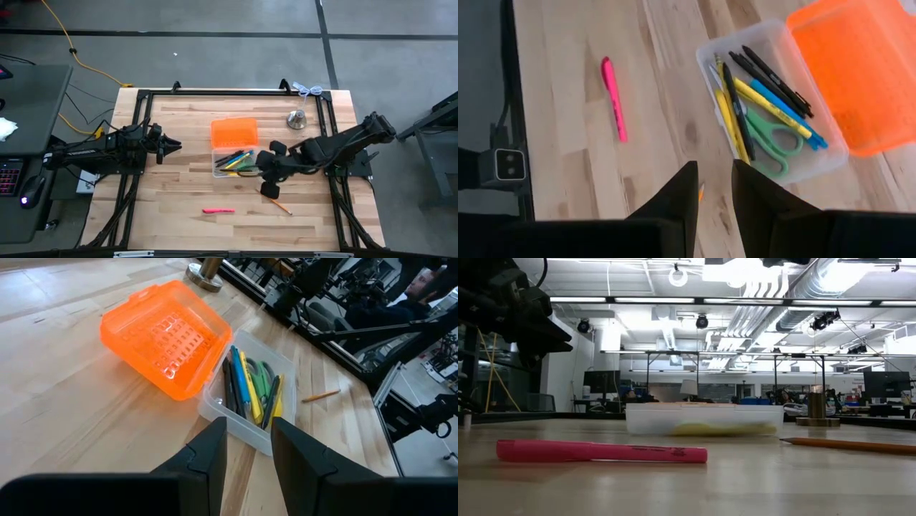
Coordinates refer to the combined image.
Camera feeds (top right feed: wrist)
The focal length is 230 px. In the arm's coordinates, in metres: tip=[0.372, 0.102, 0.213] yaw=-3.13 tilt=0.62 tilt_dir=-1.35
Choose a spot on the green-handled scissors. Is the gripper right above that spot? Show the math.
Green-handled scissors: at (768, 139)
Spot straight below the gripper: (723, 180)
Error right in the picture ≈ 0.062 m
Error up in the picture ≈ 0.053 m
Picture right, in the arm's axes = (cos(yaw), sin(yaw)) = (cos(-3.13), sin(-3.13)) = (-1.000, -0.012)
Picture up, in the arm's axes = (-sin(yaw), cos(yaw)) = (0.012, -1.000)
Move = error right * picture right + error up * picture up = 0.062 * (-1.000, -0.012) + 0.053 * (0.012, -1.000) = (-0.061, -0.054) m
New position = tip + move = (0.372, 0.102) + (-0.061, -0.054) = (0.311, 0.048) m
Length of the move = sqrt((-0.061)^2 + (-0.054)^2) = 0.081 m
Lined up (within 0.02 m)? 0.081 >= 0.02, so no
